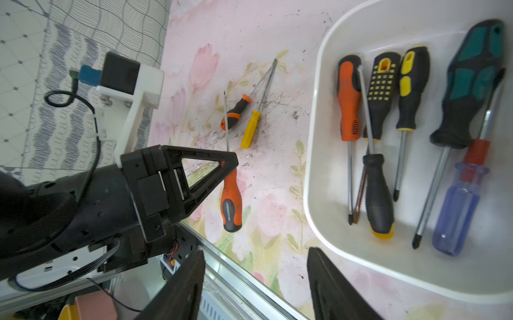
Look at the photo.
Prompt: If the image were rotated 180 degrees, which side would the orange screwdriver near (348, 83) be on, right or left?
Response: Left

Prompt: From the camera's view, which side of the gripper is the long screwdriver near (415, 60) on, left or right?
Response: Right

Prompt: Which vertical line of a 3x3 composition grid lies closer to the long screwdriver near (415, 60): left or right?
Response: Right

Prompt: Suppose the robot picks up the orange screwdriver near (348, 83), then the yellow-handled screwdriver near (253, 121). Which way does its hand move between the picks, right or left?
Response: Left

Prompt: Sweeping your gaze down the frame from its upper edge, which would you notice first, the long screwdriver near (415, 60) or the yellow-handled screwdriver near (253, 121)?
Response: The long screwdriver

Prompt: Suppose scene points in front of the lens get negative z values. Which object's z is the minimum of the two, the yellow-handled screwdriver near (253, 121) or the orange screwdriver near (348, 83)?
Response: The yellow-handled screwdriver

